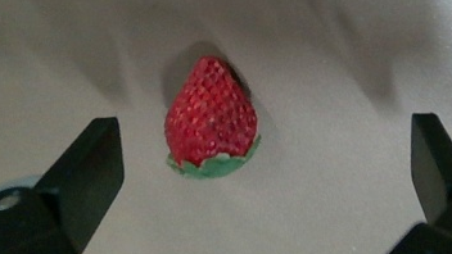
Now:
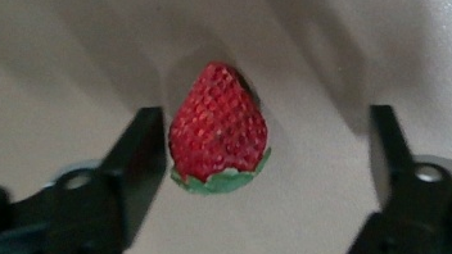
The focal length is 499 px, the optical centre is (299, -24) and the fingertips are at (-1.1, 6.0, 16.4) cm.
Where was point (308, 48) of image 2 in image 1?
[297, 41]
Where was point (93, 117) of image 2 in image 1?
[90, 109]
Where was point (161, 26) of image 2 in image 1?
[157, 22]
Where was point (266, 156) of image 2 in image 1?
[256, 143]
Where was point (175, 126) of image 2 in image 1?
[171, 115]
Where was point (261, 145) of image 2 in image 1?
[251, 132]
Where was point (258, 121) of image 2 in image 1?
[249, 110]
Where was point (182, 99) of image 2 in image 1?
[178, 90]
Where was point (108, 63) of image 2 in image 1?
[107, 56]
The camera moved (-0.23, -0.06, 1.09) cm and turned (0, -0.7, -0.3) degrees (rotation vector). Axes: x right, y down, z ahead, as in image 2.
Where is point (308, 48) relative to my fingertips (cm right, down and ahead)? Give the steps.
Match in image 1: (297, 41)
Lens distortion: small
Corrected for the turn = (297, 41) rotated by (0, 0.7, 0.3) degrees = (303, 41)
Shift in y = 41 − 48 = -7 px, too small to triangulate
Depth by eye ≈ 15.0 cm
Right of the camera = (x − centre x) × depth / focal length = (308 − 299) × 15.0 / 499 = 0.3 cm
Down from the camera = (y − centre y) × depth / focal length = (48 − (-24)) × 15.0 / 499 = 2.2 cm
Offset = (right, down, depth) − fingertips = (0.3, 2.2, 15.0) − (-1.1, 6.0, 16.4) = (1.4, -3.8, -1.4) cm
Is that point where the fingertips would close? no
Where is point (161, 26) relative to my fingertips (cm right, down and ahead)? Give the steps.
Match in image 1: (157, 22)
Lens distortion: small
Corrected for the turn = (157, 22) rotated by (0, 0.7, 0.3) degrees = (163, 21)
Shift in y = 21 − 26 = -5 px, too small to triangulate
Depth by eye ≈ 15.0 cm
Right of the camera = (x − centre x) × depth / focal length = (161 − 299) × 15.0 / 499 = -4.1 cm
Down from the camera = (y − centre y) × depth / focal length = (26 − (-24)) × 15.0 / 499 = 1.5 cm
Offset = (right, down, depth) − fingertips = (-4.1, 1.5, 15.0) − (-1.1, 6.0, 16.4) = (-3.0, -4.5, -1.4) cm
Is that point where the fingertips would close? no
